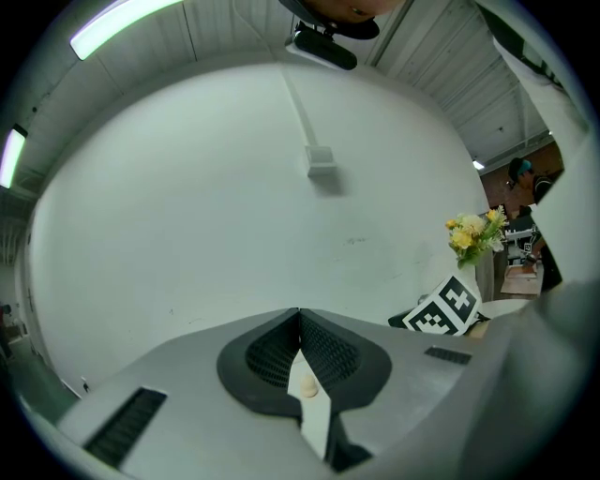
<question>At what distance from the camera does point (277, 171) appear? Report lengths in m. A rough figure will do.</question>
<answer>0.40m.</answer>
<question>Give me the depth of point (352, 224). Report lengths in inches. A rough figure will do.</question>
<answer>16in.</answer>
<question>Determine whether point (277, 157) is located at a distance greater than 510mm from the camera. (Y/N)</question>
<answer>N.</answer>
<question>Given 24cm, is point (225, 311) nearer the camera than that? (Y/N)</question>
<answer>N.</answer>
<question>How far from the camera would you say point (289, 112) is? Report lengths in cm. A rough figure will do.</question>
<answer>43cm.</answer>
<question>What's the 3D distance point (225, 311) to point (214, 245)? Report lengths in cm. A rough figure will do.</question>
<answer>18cm.</answer>
